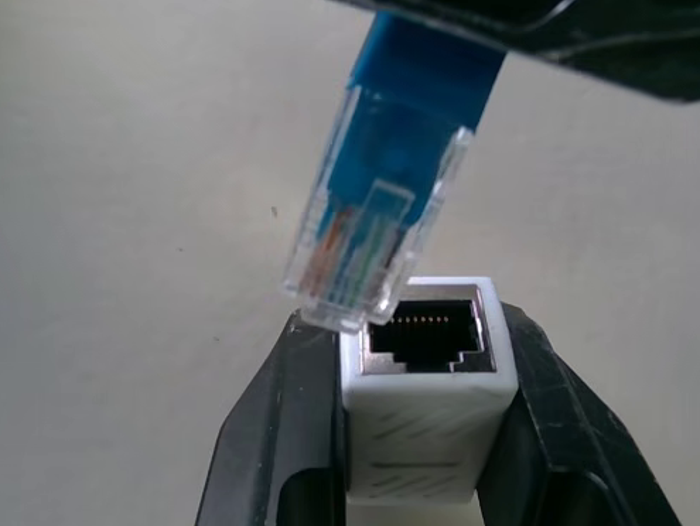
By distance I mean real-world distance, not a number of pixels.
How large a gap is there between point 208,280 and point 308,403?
5.5cm

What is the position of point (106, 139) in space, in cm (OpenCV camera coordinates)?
(-5.5, -2.8, 12.7)

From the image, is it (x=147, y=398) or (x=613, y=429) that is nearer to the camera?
(x=613, y=429)

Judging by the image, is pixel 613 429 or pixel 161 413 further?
pixel 161 413

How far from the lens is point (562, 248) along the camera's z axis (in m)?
0.13

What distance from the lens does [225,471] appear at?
0.201 ft

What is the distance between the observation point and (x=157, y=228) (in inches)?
4.64

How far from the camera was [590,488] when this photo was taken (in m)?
0.06

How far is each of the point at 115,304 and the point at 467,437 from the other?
72 mm

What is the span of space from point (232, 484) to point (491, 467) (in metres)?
0.04

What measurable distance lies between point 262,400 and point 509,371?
0.03m

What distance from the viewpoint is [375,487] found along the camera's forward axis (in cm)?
7.9

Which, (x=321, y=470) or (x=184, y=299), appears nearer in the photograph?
(x=321, y=470)

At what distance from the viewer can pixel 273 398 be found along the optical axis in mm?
68

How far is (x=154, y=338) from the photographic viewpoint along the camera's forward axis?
0.11 m

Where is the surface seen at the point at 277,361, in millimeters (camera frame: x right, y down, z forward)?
(-10, 13, 74)

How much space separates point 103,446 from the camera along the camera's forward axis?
0.10m
